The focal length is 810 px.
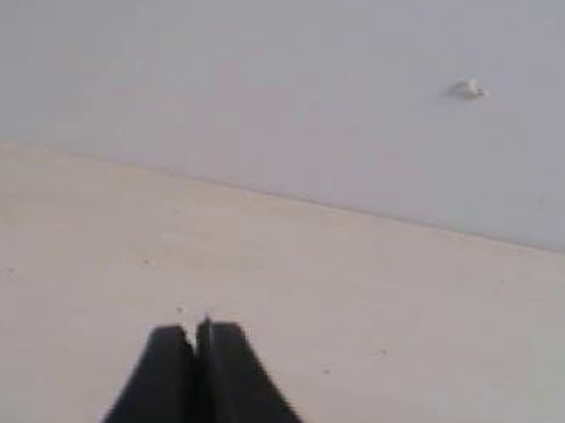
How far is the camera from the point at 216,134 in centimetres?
67.7

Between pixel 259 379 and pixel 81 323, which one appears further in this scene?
pixel 81 323

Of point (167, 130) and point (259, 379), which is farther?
point (167, 130)

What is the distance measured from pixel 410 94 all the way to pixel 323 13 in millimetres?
96

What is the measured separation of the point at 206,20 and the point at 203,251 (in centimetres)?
17.9

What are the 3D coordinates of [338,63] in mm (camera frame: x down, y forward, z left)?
(-116, 636, -43)

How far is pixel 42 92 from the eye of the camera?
66.4 cm

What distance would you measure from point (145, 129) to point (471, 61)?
26.5 cm

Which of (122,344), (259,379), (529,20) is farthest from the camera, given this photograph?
(529,20)

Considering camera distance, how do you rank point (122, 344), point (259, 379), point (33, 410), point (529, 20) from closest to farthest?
point (259, 379) → point (33, 410) → point (122, 344) → point (529, 20)

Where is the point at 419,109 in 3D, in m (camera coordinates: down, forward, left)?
(-0.081, 0.655, -0.107)

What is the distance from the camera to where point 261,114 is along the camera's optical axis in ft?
2.180

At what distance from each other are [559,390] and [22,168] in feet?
1.429

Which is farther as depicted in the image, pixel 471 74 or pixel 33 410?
pixel 471 74

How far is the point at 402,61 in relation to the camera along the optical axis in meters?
0.633

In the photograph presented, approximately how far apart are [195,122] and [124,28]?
98mm

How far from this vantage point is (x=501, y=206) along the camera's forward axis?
0.702 metres

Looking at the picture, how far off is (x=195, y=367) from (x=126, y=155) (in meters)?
0.609

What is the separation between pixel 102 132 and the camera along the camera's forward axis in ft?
2.237

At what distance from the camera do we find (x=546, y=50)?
0.623 metres

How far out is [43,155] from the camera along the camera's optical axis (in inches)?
27.44

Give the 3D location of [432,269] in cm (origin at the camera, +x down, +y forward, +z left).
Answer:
(4.5, 66.2, -11.6)

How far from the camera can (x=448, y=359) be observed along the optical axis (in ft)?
1.820
